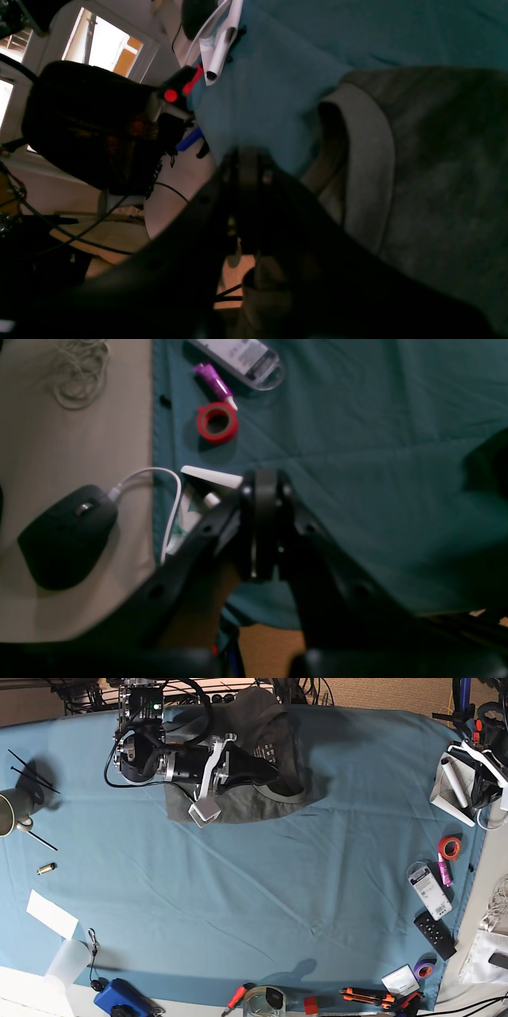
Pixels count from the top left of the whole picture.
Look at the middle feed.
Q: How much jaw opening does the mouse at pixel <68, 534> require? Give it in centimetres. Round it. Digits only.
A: 8
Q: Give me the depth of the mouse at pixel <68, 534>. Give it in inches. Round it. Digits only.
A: 11
